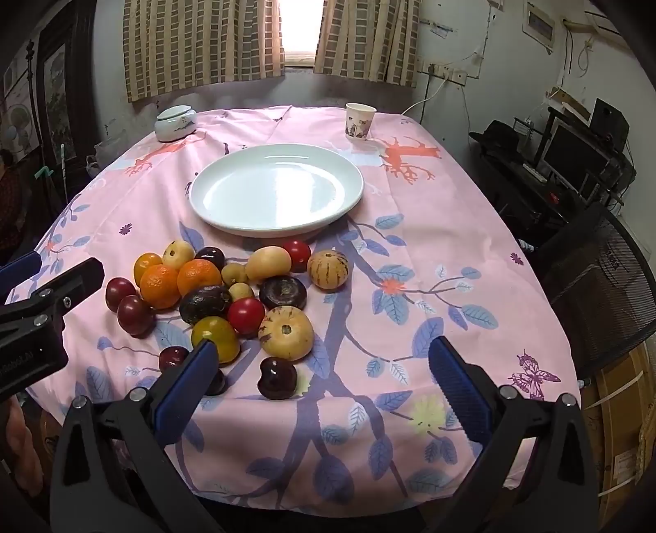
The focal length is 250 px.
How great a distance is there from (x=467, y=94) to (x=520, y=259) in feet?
3.96

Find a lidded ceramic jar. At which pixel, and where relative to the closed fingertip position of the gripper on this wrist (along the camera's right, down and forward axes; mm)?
[176, 119], offset (-411, -448, 388)

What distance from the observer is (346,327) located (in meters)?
0.23

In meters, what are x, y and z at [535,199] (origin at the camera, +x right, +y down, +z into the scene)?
(0.831, -0.269, 0.707)

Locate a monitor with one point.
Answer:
(574, 158)

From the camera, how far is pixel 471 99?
0.95 meters

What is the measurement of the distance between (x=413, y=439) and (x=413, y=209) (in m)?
0.30

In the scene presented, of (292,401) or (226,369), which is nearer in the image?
(292,401)

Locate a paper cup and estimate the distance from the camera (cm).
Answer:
(360,122), 49.9 cm

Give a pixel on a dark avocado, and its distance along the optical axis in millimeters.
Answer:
(205, 303), 196 millimeters

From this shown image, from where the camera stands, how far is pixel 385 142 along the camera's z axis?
0.53 m

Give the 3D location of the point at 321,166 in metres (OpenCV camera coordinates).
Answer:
(-0.006, -0.174, 0.407)

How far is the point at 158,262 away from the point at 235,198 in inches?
6.20

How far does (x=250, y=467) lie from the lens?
12.8 cm

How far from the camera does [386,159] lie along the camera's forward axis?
45.8cm

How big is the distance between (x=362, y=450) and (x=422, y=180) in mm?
424

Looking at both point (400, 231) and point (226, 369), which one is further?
point (400, 231)

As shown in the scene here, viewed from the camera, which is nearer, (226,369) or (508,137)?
(226,369)

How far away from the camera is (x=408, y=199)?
0.37m

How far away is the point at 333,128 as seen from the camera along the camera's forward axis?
0.58m

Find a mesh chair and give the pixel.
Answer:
(607, 279)

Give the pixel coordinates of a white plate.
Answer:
[212,213]

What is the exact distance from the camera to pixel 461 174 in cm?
45.4
